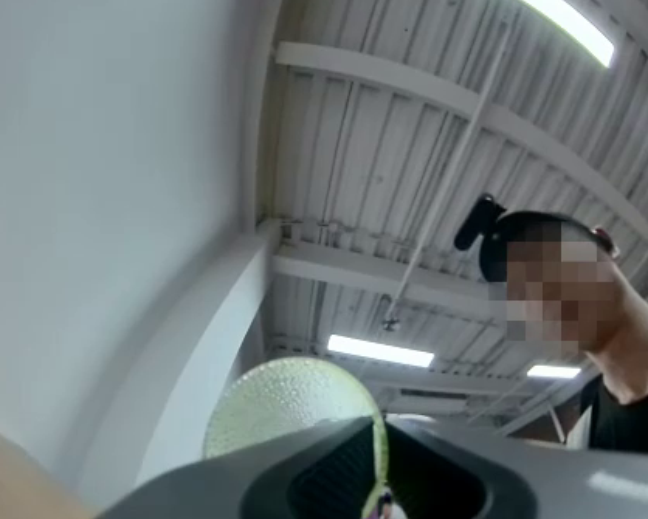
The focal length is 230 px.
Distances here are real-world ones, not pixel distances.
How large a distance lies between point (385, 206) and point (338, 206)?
0.407m

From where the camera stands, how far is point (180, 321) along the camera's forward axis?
109.7cm

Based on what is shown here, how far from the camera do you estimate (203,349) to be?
3.505ft

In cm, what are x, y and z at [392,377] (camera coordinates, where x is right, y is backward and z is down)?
(102.0, -312.8, 178.2)

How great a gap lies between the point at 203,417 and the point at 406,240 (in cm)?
209.3

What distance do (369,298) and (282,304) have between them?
105.3 centimetres

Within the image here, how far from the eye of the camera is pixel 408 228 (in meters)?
2.075

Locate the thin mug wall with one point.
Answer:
(293, 398)

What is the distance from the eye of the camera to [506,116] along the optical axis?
1223mm

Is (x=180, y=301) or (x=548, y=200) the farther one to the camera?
(x=548, y=200)

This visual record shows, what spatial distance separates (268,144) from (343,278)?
48.53 inches

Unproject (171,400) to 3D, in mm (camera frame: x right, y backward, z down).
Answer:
(-653, -788, 541)

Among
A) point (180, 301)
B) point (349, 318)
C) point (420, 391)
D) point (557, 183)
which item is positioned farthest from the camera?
point (420, 391)

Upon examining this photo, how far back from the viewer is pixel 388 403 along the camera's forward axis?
11.538 ft

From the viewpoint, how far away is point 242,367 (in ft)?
8.011

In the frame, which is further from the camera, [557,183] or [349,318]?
[349,318]

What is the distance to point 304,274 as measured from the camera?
210.6 centimetres

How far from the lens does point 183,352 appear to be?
3.152 ft
